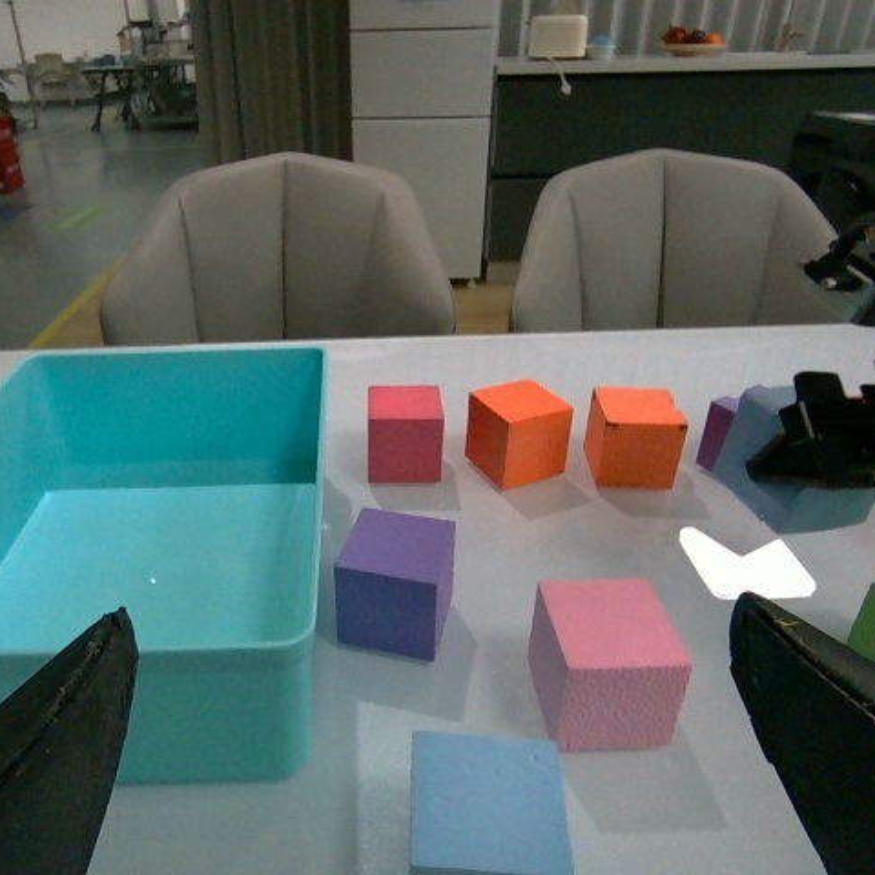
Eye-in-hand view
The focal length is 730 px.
Operator: The blue block at (485, 793), left of the hand or right of it?
Robot: Right.
Operator: How far must you still advance to be level with the blue block at (485, 793)? Answer in meters.
Robot: 0.100 meters.
Operator: Estimate the vertical offset, in the gripper's frame, from the end-effector axis to the blue block at (485, 793). Answer in meters.
Robot: 0.190 meters down.
